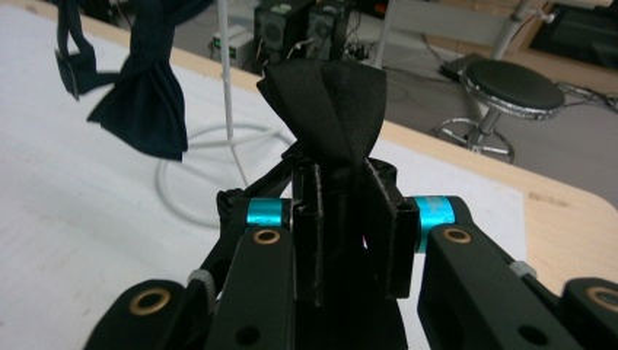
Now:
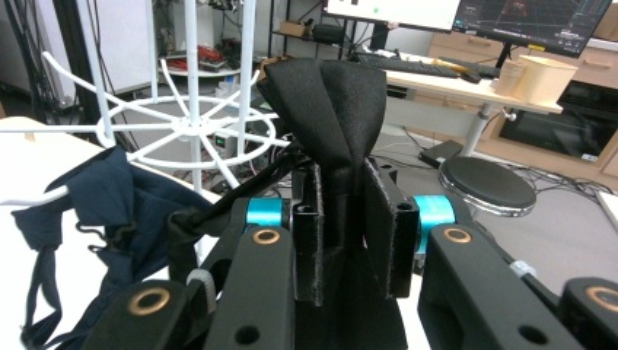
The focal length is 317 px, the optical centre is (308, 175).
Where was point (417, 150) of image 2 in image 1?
[438, 64]
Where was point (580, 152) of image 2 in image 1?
[616, 65]
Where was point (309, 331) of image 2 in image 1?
moved
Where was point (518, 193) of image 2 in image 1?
[545, 95]
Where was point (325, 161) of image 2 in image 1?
moved
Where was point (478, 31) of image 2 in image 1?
out of view
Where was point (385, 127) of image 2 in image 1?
[404, 40]
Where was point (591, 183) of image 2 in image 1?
out of view
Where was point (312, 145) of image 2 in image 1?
moved
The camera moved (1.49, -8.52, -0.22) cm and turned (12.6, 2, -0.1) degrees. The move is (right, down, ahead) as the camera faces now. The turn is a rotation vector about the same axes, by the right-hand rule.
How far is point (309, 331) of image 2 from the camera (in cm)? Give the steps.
Match in image 1: it moved, so can't triangulate
Depth: about 9.1 cm
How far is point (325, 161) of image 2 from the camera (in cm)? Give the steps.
Match in image 1: it moved, so can't triangulate
Depth: about 10.2 cm
